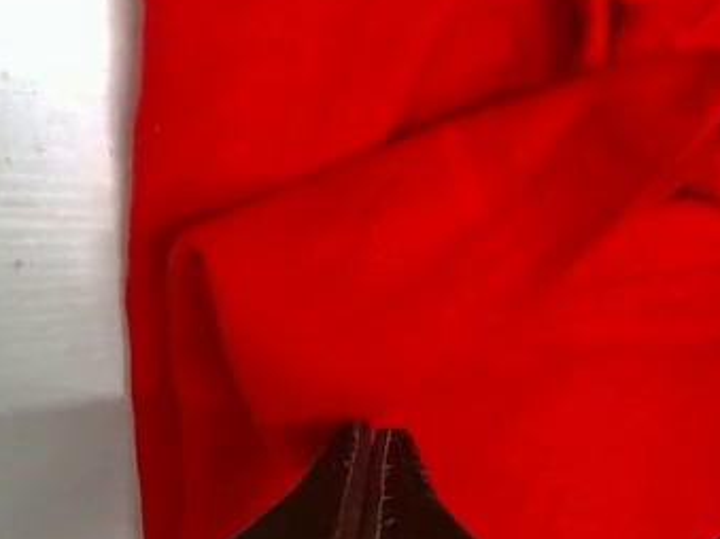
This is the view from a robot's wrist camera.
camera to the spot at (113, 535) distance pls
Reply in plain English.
The spot at (113, 535) appears at a camera distance of 0.178 m.
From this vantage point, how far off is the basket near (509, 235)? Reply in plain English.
I don't see the basket anywhere in the frame.
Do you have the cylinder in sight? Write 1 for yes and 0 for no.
0
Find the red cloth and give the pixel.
(466, 259)
